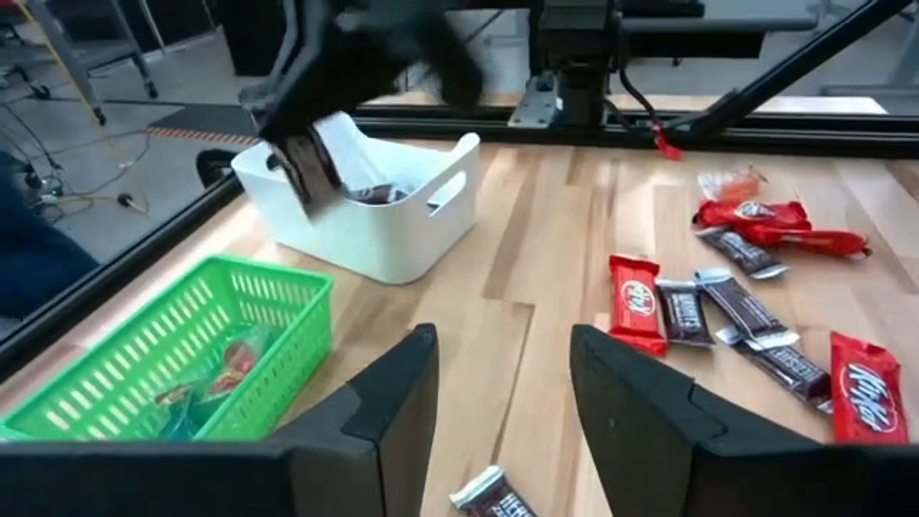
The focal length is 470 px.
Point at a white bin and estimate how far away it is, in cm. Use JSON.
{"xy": [384, 241], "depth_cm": 34.8}
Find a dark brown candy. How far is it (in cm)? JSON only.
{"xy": [678, 293], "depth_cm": 33.7}
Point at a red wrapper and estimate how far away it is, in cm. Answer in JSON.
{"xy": [869, 418], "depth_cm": 24.3}
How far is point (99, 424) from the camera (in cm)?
27.2
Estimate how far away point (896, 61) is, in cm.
283.1
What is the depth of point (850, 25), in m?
0.425
